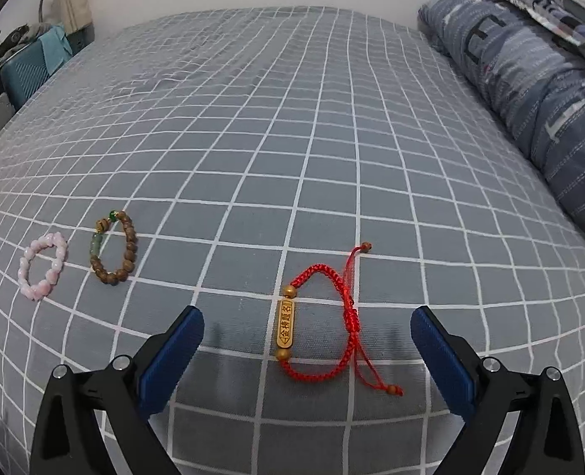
**Question:** Which is the far one, the spot at pixel column 326, row 105 or the spot at pixel column 328, row 179?
**Answer:** spot at pixel column 326, row 105

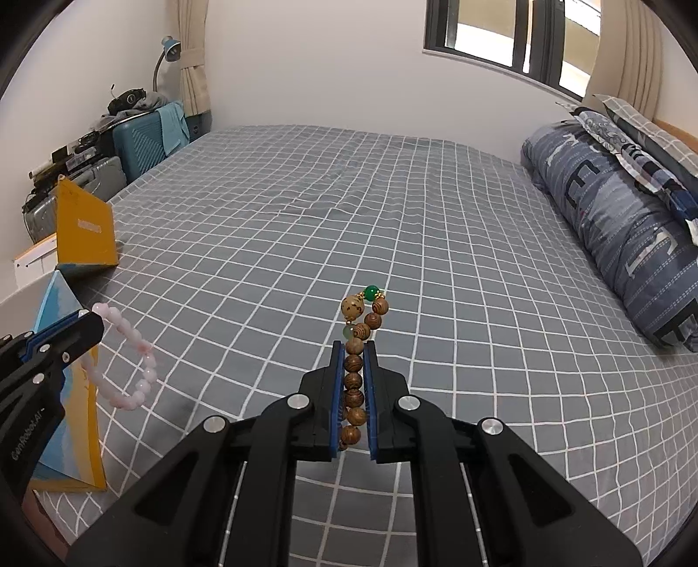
**Question:** Which is the far one, the spot at pixel column 202, row 131 or the spot at pixel column 411, row 344?
**Answer:** spot at pixel column 202, row 131

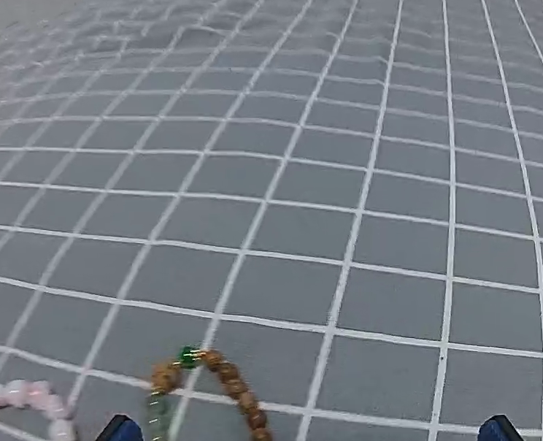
**Question:** Which is the far one, the spot at pixel column 468, row 95 or the spot at pixel column 118, row 228?
**Answer:** spot at pixel column 468, row 95

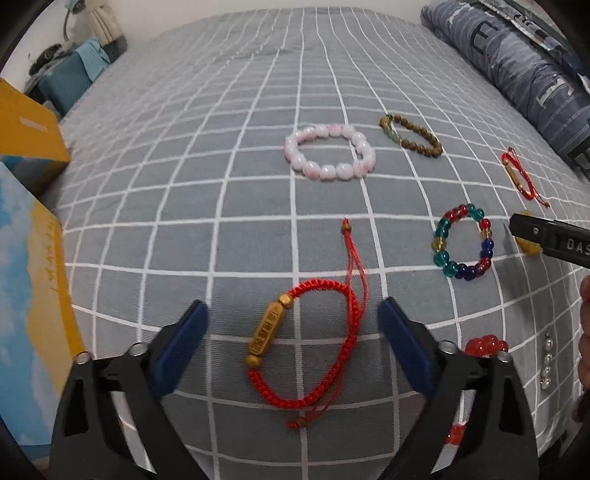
**Question:** Which is the far one, the spot at pixel column 269, row 93 or the spot at pixel column 406, row 269?
**Answer:** spot at pixel column 269, row 93

